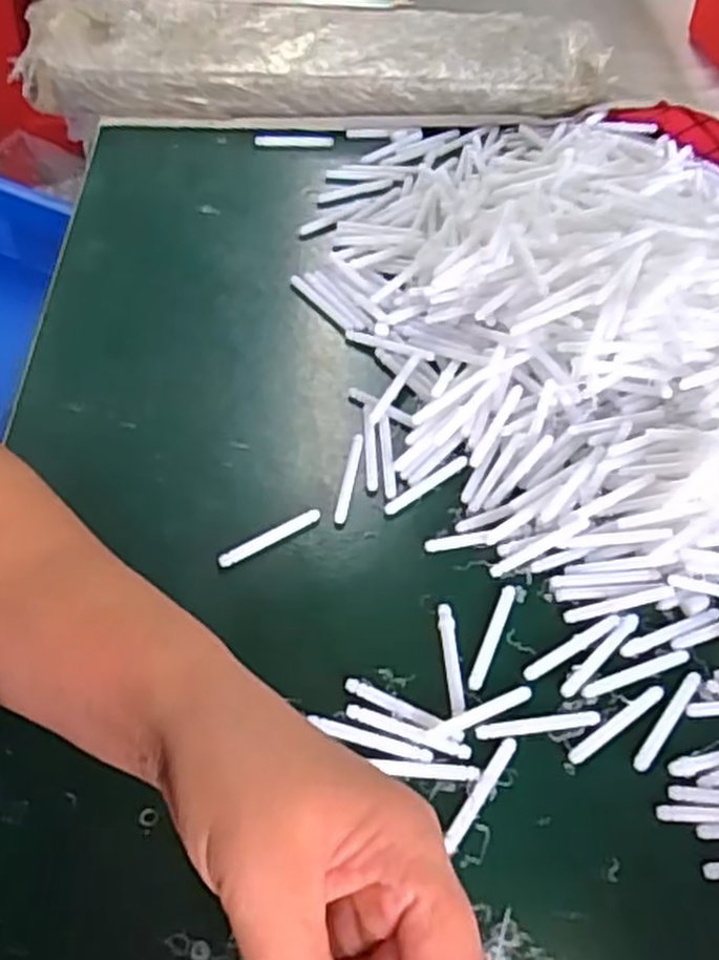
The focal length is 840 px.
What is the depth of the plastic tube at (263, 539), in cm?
44.2
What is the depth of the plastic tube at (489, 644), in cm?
41.9
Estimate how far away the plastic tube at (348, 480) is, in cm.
46.7
